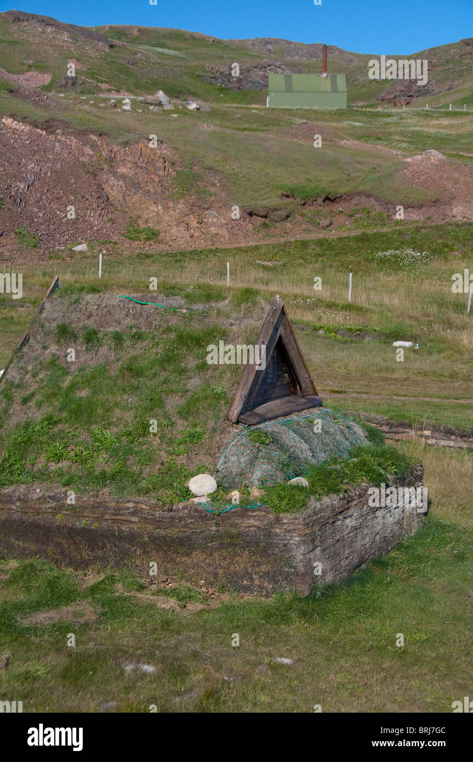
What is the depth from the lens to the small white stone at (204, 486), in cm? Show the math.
Edge pixels: (187, 485), (217, 485)
Actual size across the view ≈ 34.6 cm
Size in pixels = 217 − 187 = 30 px
Focal length ≈ 650 px
Distance from the camera = focal length × actual size / size in pixels = 650 × 34.6 / 30 = 749.7 cm
